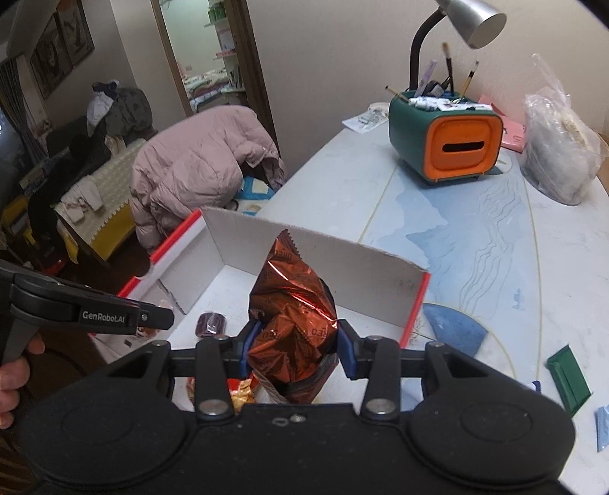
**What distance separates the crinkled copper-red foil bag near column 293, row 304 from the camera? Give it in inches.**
5.3

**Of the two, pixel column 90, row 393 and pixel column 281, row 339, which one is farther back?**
pixel column 281, row 339

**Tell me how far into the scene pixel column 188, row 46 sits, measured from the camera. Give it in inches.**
107.7

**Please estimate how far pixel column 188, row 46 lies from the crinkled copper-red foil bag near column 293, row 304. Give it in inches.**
161.3

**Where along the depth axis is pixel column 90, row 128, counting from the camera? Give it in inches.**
57.8

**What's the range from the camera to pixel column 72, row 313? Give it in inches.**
4.3

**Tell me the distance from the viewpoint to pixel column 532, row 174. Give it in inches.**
16.9

